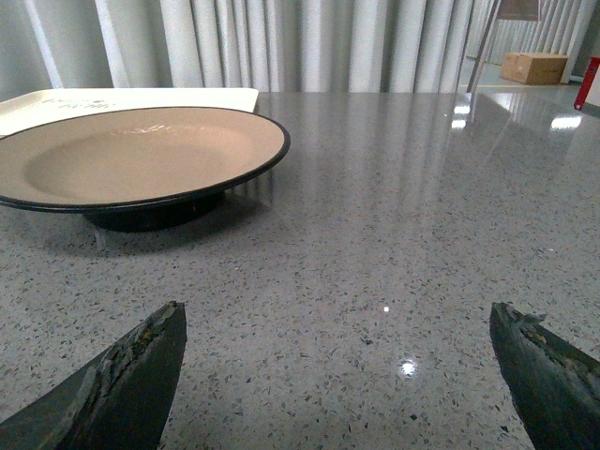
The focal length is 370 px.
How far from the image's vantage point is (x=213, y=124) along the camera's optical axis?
1.176ft

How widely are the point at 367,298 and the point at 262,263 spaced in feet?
0.224

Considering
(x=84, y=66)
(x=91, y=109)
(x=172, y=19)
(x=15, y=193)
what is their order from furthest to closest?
(x=84, y=66)
(x=172, y=19)
(x=91, y=109)
(x=15, y=193)

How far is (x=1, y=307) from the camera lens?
195 mm

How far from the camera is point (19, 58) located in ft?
2.282

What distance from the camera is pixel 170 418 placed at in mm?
144

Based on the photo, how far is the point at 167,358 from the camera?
87 mm

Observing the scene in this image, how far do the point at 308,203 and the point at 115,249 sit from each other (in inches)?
5.72

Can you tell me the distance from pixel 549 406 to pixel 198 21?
72.1cm

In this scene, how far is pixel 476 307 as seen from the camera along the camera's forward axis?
0.200 meters

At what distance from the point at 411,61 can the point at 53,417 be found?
741 millimetres

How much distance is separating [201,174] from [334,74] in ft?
1.633

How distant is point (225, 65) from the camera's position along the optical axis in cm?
67.2

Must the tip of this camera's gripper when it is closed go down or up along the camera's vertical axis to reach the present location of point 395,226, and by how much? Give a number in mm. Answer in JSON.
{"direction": "up", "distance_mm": 25}

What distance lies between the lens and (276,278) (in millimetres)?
219

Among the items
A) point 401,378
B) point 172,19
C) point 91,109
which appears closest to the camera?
point 401,378

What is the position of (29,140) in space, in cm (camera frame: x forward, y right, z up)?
(30.2, -22.2, 7.3)

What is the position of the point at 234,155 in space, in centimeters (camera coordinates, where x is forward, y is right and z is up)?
(31.8, -5.6, 6.3)

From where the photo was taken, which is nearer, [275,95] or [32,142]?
[32,142]

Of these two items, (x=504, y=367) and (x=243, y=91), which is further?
(x=243, y=91)

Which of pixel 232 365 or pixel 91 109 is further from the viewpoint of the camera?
pixel 91 109

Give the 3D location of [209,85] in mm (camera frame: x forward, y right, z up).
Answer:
(691, -169, 267)

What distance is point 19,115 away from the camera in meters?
0.525

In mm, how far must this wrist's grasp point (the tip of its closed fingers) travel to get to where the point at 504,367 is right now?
46

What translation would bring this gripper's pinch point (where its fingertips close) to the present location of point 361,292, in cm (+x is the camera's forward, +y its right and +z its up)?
(10.9, 2.6, -1.3)

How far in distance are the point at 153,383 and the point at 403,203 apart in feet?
0.847

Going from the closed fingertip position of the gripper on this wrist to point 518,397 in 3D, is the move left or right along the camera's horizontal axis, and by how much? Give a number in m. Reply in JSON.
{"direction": "right", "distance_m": 0.044}
